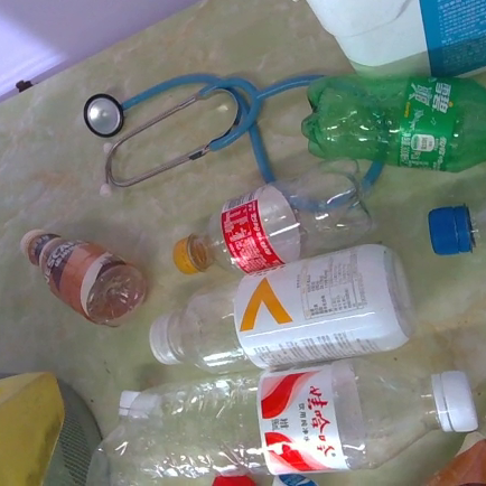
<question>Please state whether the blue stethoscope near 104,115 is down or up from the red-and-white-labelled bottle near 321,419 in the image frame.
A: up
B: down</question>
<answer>A: up</answer>
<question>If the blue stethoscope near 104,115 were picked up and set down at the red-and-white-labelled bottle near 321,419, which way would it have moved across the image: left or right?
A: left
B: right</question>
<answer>B: right</answer>
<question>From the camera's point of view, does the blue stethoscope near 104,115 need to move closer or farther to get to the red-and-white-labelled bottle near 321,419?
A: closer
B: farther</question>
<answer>A: closer</answer>
